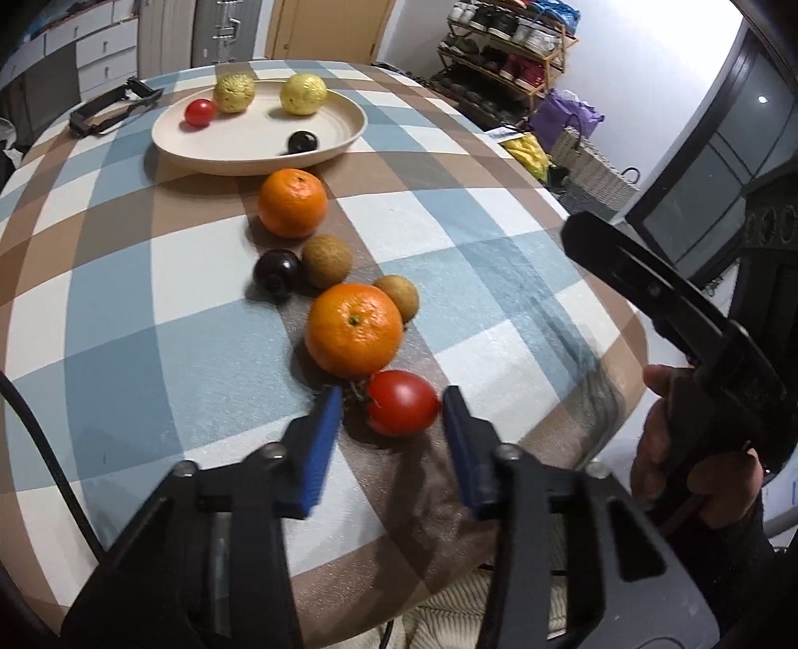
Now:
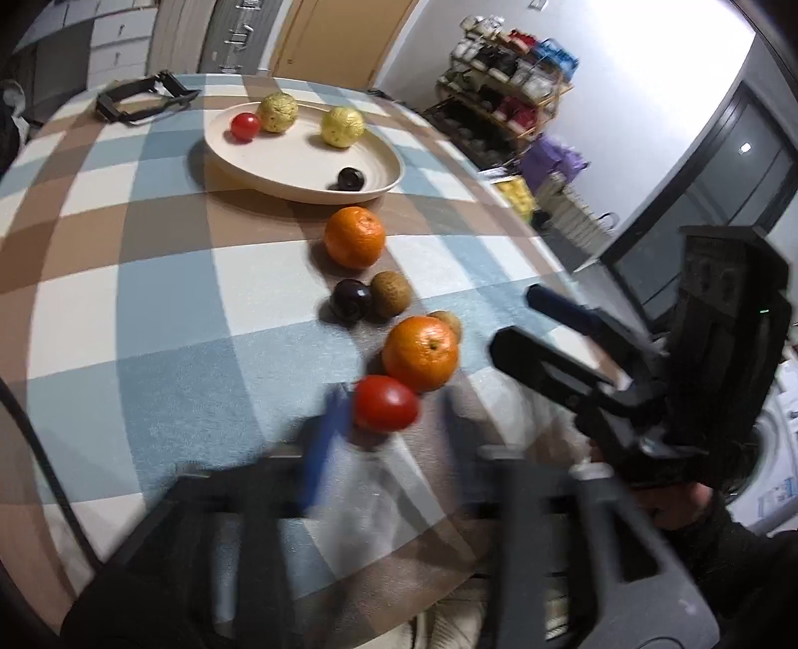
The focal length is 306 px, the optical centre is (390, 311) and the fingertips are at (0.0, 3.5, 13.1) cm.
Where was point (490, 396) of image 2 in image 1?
[464, 380]
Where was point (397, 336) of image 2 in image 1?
[313, 311]
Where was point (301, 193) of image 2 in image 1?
[245, 167]
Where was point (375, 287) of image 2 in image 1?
[304, 255]
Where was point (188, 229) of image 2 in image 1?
[134, 224]
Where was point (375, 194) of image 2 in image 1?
[326, 154]
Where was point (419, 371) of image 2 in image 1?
[336, 353]
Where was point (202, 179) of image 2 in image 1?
[154, 173]
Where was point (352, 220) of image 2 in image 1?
[279, 184]
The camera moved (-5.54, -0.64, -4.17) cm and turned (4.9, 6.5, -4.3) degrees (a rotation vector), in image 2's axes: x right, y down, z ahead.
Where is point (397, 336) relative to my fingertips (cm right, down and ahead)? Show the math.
Same point in image 1: (313, 311)
Lens distortion: small
Corrected for the turn = (313, 311) rotated by (-4.9, -6.5, 4.3) degrees = (274, 330)
Disparity in x = 274 - 397 = -123 px
Pixels from centre = 274 - 390 = -116 px
Depth = (focal length * move right - pixels from centre * move ahead) / disparity = (306 * (-5.54) - (-116) * (-4.17)) / (-123) = (-1695.24 - 483.72) / (-123) = -2178.96 / (-123) = 17.7 cm
Right of the camera = (x - centre x) * depth / focal length = (397 - 390) * 17.7 / 306 = 0.4 cm
Down from the camera = (y - centre y) * depth / focal length = (336 - 311) * 17.7 / 306 = 1.4 cm
Offset = (right, down, depth) - fingertips = (0.4, 1.4, 17.7) - (0.0, 3.5, 13.1) = (0.4, -2.1, 4.6) cm
Would closing now pinch that exact spot? no
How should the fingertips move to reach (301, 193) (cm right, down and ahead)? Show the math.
Same point in image 1: (245, 167)
Lens distortion: too large to triangulate
Estimated depth: about 22.5 cm
Right of the camera: about -7.1 cm
Down from the camera: about -9.4 cm
Offset = (right, down, depth) - fingertips = (-7.1, -9.4, 22.5) - (0.0, 3.5, 13.1) = (-7.1, -12.9, 9.4) cm
Would closing now pinch that exact spot? no
